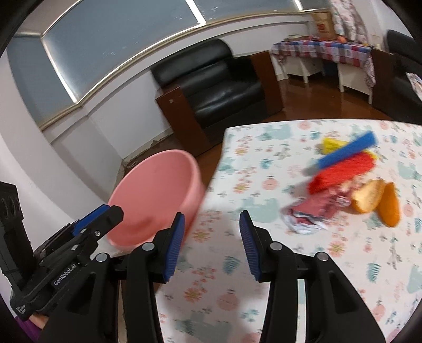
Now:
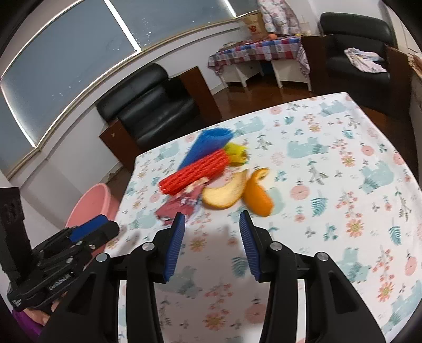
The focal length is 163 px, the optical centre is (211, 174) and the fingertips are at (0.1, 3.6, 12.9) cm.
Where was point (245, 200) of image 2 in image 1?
[378, 208]
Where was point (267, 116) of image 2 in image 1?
[378, 128]
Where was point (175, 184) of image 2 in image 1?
[334, 178]
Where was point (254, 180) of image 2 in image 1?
[393, 191]
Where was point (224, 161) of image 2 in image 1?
[369, 166]
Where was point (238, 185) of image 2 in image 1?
[371, 192]
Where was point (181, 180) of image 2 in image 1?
[338, 176]
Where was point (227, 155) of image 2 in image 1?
[371, 161]
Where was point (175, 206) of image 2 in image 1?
[323, 204]
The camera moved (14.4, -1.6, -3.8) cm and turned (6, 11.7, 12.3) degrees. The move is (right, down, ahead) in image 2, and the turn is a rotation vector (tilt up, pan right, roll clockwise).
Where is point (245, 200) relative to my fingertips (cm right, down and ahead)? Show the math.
Same point in image 1: (378, 208)
Lens distortion: too large to triangulate
Depth by eye ≈ 18.4 cm
Right of the camera = (x - centre x) · depth / focal length = (245 - 211) · 18.4 / 163 = 3.8 cm
Down from the camera = (y - centre y) · depth / focal length = (200 - 174) · 18.4 / 163 = 2.9 cm
Offset = (right, down, depth) - fingertips = (3.8, 2.9, 18.4) - (0.1, 3.6, 12.9) = (3.7, -0.7, 5.5) cm
Between the fingers? no
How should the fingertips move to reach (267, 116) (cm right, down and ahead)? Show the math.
Same point in image 1: (378, 128)
Lens distortion: too large to triangulate
Depth by eye ≈ 27.9 cm
Right of the camera ≈ 10.5 cm
Down from the camera ≈ -10.8 cm
Offset = (right, down, depth) - fingertips = (10.5, -10.8, 27.9) - (0.1, 3.6, 12.9) = (10.4, -14.4, 15.0) cm
Between the fingers? no
